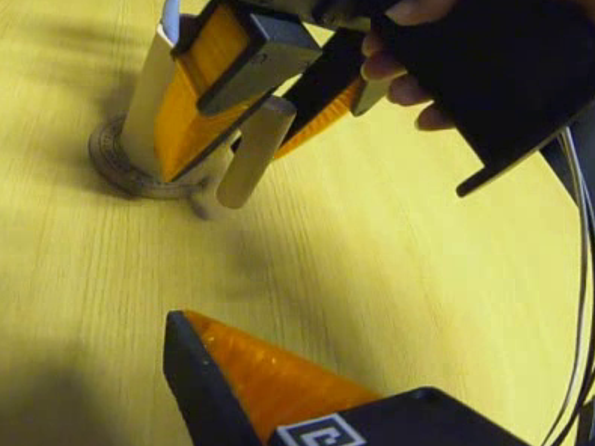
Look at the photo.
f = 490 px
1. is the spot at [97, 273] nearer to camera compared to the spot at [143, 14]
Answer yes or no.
Yes.
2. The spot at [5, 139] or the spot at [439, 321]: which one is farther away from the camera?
The spot at [439, 321].
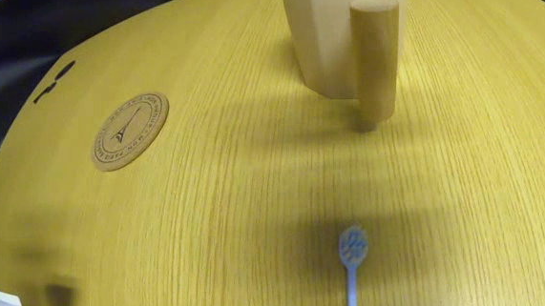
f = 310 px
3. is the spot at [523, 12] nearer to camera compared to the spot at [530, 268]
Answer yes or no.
No.
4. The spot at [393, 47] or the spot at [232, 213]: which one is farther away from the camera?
The spot at [232, 213].
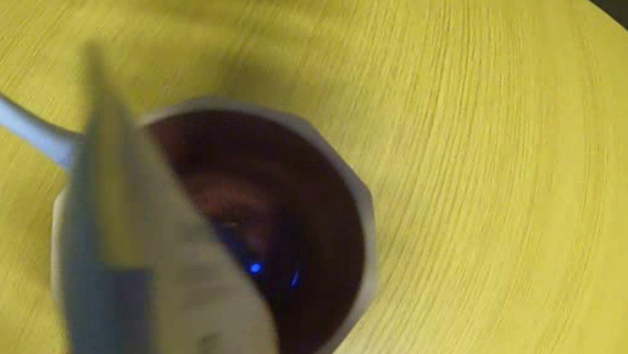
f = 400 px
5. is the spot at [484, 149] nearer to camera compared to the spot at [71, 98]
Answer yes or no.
No.
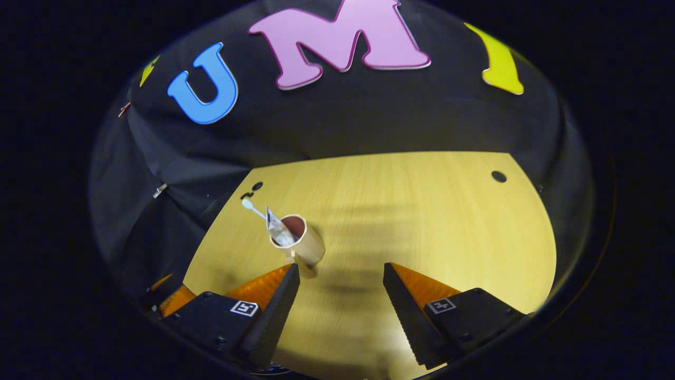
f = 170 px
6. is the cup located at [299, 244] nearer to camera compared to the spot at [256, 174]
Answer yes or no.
Yes.
